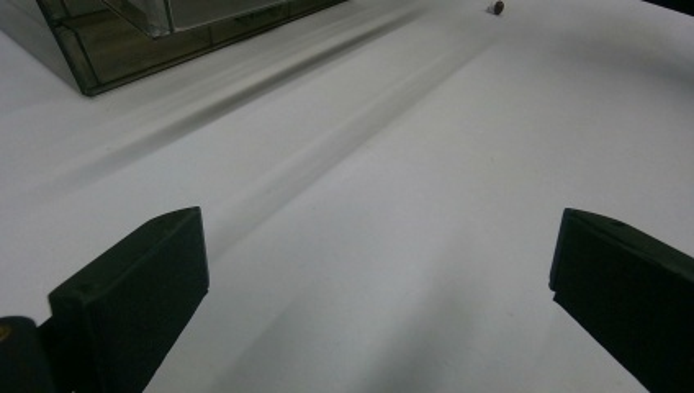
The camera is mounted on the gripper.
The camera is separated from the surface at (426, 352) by 12.4 centimetres.
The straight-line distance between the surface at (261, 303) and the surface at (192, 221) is 6.2 centimetres.
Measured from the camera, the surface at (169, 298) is 7.3 centimetres away.
